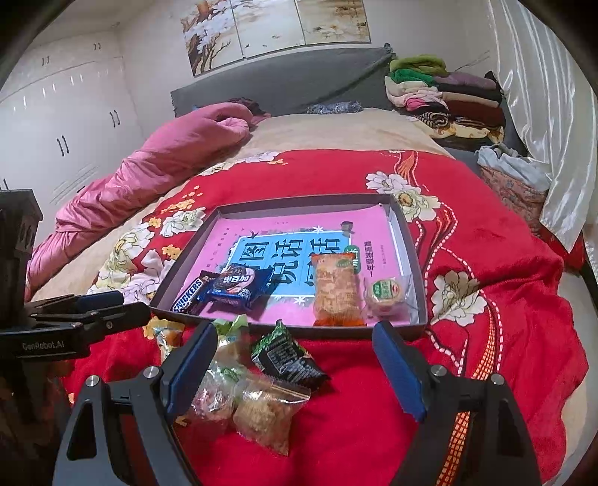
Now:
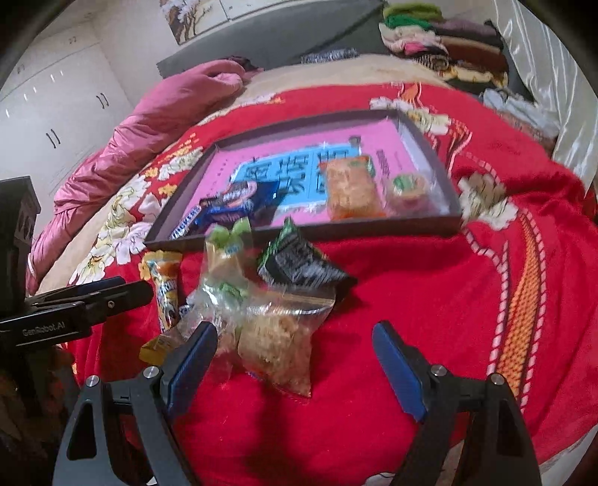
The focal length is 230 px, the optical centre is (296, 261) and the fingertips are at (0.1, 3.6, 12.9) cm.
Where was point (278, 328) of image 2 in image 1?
[267, 409]
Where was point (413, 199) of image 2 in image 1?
[388, 305]
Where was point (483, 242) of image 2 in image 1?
[444, 342]
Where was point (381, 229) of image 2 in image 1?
[356, 334]
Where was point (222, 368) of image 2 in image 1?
[219, 427]
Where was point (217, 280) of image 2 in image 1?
[219, 365]
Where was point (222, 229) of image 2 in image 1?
[224, 322]
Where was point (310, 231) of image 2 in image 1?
[296, 331]
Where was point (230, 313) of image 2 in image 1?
[229, 391]
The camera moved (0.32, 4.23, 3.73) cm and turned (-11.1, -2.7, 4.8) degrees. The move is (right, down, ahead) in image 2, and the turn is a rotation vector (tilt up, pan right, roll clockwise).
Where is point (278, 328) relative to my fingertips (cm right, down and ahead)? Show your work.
Match in image 1: (267, 409)
Lens distortion: too large to triangulate
Depth by eye ≈ 12.2 cm
Right of the camera = (x − centre x) × depth ÷ focal length = (278 − 296) × 12.2 ÷ 230 = -1.0 cm
Down from the camera = (y − centre y) × depth ÷ focal length = (328 − 261) × 12.2 ÷ 230 = 3.6 cm
Offset = (right, down, depth) − fingertips = (-1.0, 3.6, 12.2) − (0.1, 3.6, 12.9) = (-1.1, 0.0, -0.7) cm
Would closing now pinch that exact spot? yes
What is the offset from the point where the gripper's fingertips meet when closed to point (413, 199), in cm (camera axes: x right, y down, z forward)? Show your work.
Match in image 1: (388, 305)
Lens distortion: too large to triangulate
Depth by eye ≈ 15.3 cm
Right of the camera ≈ 8.8 cm
Down from the camera ≈ -4.7 cm
Offset = (right, down, depth) − fingertips = (8.8, -4.7, 15.3) − (0.1, 3.6, 12.9) = (8.7, -8.3, 2.4) cm
Would closing now pinch that exact spot? no
